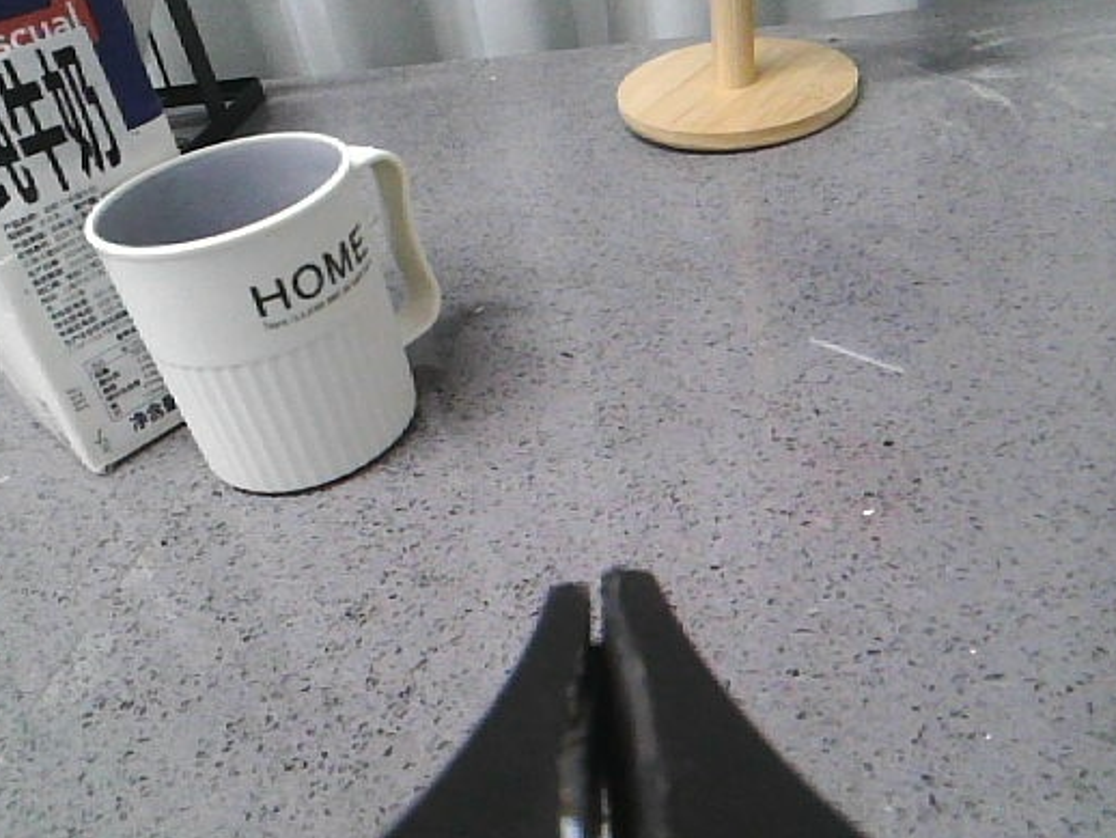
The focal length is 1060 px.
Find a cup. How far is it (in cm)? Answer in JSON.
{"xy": [238, 246], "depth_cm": 30.3}
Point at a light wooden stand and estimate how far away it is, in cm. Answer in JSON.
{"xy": [735, 91], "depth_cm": 55.4}
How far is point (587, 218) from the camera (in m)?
0.491
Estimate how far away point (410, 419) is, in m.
0.378
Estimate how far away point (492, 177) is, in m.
0.547
